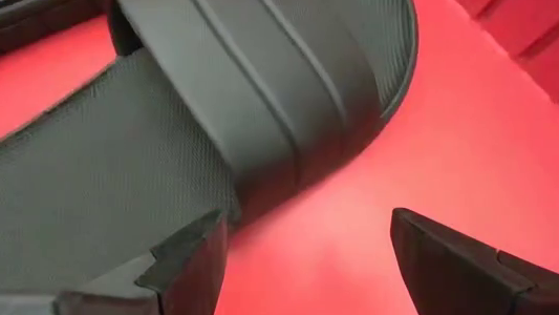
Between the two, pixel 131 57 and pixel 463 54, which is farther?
pixel 463 54

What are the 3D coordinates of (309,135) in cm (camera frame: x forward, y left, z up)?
(12.7, -1.1, 0.8)

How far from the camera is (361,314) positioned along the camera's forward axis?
0.147 m

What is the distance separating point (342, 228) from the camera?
158 millimetres

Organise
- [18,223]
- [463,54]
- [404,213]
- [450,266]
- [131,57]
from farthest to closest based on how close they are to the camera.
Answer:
[463,54], [131,57], [18,223], [404,213], [450,266]

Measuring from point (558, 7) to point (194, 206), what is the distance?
19.0 centimetres

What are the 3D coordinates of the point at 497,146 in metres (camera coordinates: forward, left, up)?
(0.174, -0.112, 0.006)

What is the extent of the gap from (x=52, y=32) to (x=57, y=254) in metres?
0.115

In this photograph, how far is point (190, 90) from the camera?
11.1 cm

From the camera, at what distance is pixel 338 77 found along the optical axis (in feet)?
0.429

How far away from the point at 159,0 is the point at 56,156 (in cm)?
7.8

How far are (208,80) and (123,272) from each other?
0.228 ft

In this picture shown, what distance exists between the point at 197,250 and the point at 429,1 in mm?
197

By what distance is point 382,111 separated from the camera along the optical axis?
0.155 meters

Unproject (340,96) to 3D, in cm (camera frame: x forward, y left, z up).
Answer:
(13.1, -2.3, 2.3)

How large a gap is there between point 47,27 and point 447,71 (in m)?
0.210

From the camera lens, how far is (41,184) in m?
0.136

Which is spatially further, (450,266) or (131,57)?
(131,57)

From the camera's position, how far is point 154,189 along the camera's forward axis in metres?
0.140

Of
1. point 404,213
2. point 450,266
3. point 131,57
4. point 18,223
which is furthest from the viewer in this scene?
point 131,57

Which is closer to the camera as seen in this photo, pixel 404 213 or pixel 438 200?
pixel 404 213

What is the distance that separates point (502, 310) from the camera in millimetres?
60

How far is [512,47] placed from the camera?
0.614 feet
